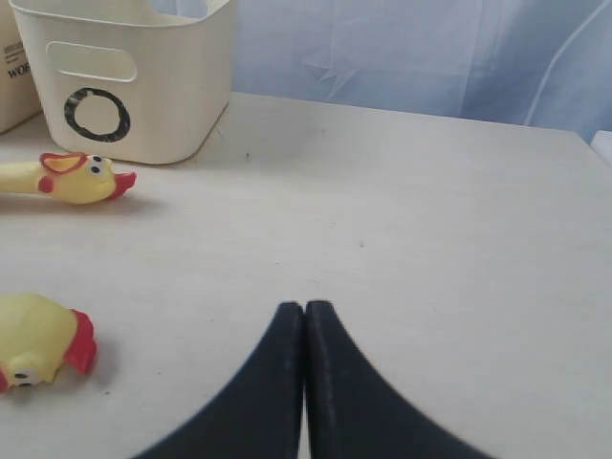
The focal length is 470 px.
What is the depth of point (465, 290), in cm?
38.5
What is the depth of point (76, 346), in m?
0.287
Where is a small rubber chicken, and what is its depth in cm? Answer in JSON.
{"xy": [71, 177], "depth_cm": 39.4}
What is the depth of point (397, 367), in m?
0.317
